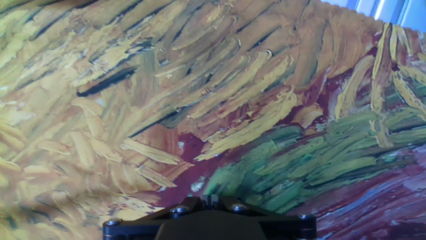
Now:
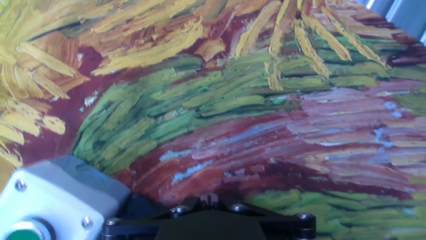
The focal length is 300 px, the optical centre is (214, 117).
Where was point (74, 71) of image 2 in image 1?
[177, 158]
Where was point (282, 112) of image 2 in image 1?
[396, 169]
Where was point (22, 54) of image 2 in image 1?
[127, 150]
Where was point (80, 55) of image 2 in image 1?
[181, 142]
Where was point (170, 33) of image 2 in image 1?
[264, 106]
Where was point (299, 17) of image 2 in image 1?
[396, 68]
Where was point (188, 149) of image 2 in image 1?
hidden
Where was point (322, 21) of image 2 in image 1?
[421, 68]
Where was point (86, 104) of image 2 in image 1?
[194, 190]
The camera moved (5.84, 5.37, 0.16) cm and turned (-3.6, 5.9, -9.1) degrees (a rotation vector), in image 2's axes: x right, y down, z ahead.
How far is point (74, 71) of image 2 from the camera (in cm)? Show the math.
Match in image 1: (177, 158)
Lens distortion: small
Without the rotation = (177, 158) rotated by (3.6, -5.9, 9.1) degrees = (141, 131)
Shift in x = 141 - 74 = 67 px
Pixels from centre = 141 - 214 = -73 px
Depth = (focal length * move right - pixels from centre * move ahead) / shift = (300 * 5.84 - (-73) * 0.16) / 67 = (1752 - (-11.68)) / 67 = 1763.68 / 67 = 26.3 cm
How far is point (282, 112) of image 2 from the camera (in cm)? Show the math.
Match in image 1: (396, 169)
Lens distortion: small
Without the rotation = (396, 169) rotated by (3.6, -5.9, 9.1) degrees = (346, 172)
Shift in x = 346 - 282 = 64 px
Pixels from centre = 346 - 214 = 132 px
Depth = (focal length * move right - pixels from centre * move ahead) / shift = (300 * 5.84 - 132 * 0.16) / 64 = (1752 - 21.12) / 64 = 1730.88 / 64 = 27.0 cm
